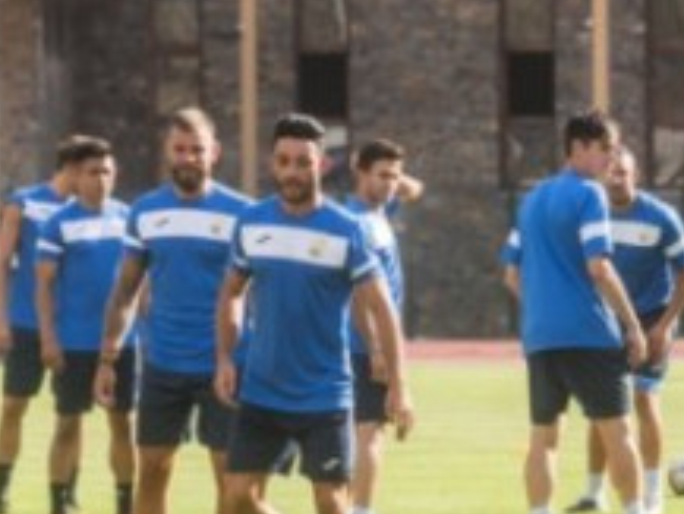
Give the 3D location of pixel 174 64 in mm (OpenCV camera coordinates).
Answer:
(-2328, -2679, 62869)

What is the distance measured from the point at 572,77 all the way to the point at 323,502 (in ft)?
143

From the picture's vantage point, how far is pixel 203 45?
62528 mm

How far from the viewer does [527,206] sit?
2345 centimetres

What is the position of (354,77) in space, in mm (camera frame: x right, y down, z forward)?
(174, -2483, 62364)

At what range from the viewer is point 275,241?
18498mm

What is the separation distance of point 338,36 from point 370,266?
145 feet

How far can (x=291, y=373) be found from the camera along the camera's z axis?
60.9ft

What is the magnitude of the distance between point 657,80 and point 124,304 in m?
41.6

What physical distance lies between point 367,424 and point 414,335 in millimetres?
36928

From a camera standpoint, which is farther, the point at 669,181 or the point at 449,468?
the point at 669,181

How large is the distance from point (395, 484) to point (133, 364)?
4.77 m

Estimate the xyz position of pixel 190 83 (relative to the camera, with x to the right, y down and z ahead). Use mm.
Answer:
(-2104, -2411, 62748)

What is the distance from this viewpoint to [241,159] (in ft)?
204

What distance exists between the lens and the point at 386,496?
28437 millimetres

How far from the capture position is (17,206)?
86.6 ft

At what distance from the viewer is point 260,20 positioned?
62.3 metres

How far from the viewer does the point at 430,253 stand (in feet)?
203

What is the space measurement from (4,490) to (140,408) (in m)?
6.02
